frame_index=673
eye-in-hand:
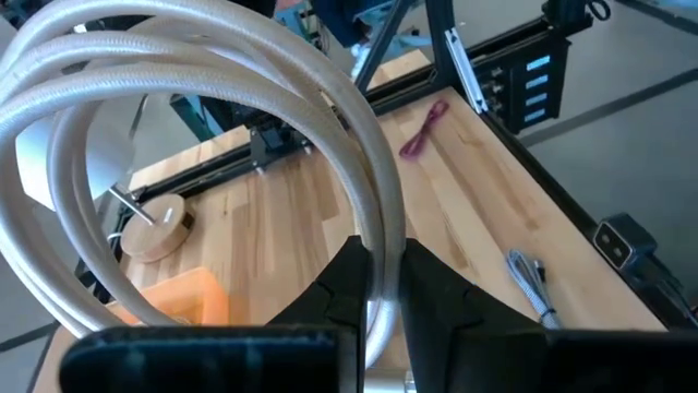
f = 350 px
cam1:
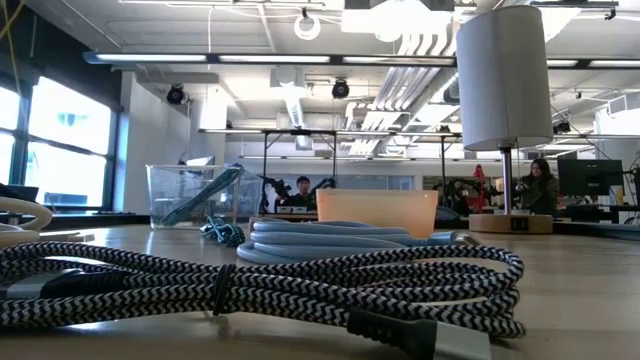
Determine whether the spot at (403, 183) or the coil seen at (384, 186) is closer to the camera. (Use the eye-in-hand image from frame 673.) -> The coil seen at (384, 186)
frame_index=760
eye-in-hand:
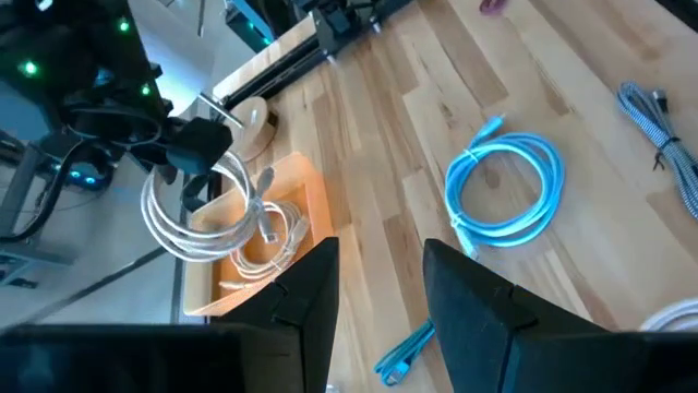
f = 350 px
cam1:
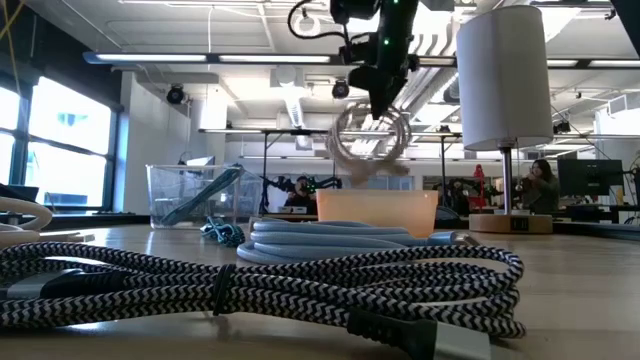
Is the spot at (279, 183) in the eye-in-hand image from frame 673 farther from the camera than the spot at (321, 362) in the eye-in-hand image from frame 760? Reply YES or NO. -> YES
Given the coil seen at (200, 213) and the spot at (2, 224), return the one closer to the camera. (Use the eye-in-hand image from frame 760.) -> The coil seen at (200, 213)
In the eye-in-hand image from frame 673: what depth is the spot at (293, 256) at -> 561mm
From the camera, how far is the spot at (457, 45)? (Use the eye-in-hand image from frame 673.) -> 633mm
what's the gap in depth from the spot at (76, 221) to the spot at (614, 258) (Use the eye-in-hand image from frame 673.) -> 260mm
